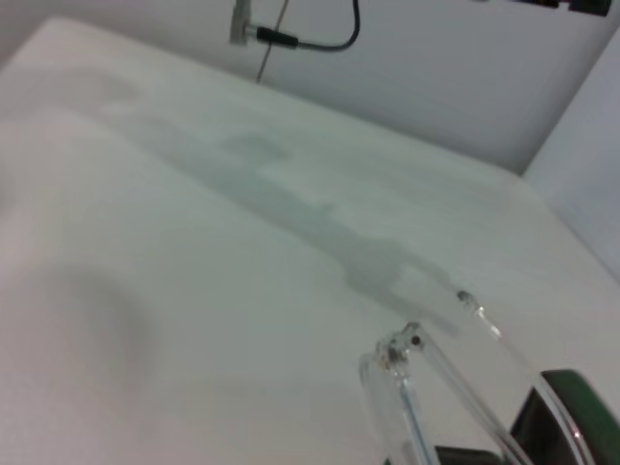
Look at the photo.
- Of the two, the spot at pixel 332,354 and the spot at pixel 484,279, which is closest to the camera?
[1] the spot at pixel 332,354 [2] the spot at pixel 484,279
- 1
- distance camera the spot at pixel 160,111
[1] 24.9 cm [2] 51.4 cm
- 2
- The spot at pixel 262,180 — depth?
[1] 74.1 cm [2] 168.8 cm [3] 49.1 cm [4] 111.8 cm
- 3
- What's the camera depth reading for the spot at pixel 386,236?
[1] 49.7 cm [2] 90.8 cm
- 1
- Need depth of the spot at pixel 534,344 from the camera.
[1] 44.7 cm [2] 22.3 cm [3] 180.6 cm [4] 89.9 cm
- 1
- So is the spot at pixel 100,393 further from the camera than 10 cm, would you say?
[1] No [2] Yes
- 2
